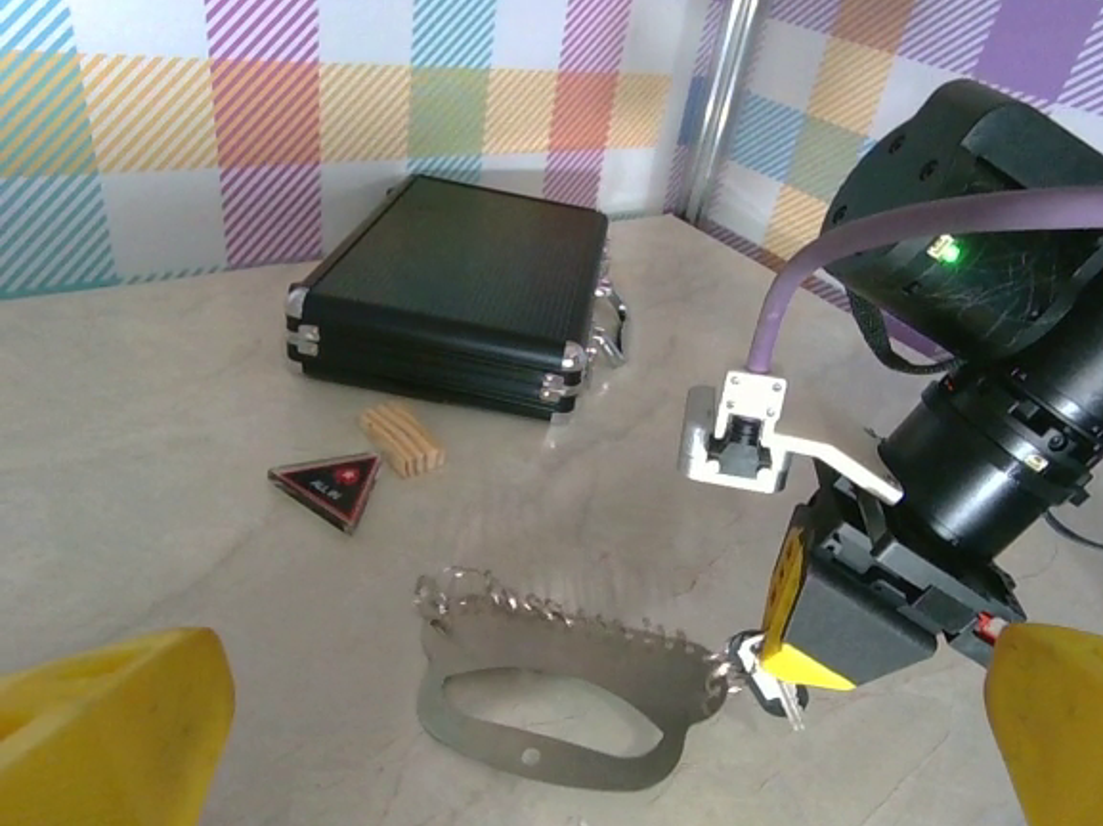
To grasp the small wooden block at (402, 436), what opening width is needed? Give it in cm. 3.0 centimetres
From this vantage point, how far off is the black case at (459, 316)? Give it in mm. 518 millimetres
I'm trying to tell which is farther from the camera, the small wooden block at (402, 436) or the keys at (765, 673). the small wooden block
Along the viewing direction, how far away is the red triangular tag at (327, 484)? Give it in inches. 17.3 inches
